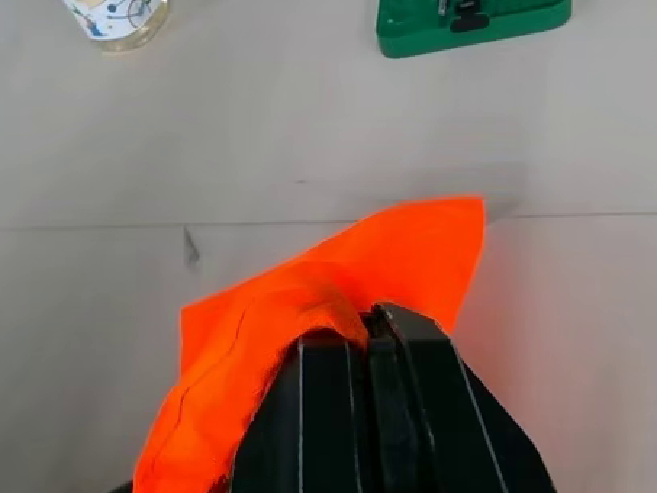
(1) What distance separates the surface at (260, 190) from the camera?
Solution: 12.4 inches.
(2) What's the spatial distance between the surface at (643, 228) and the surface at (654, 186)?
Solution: 0.9 inches.
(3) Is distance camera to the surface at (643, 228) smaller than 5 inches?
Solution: No.
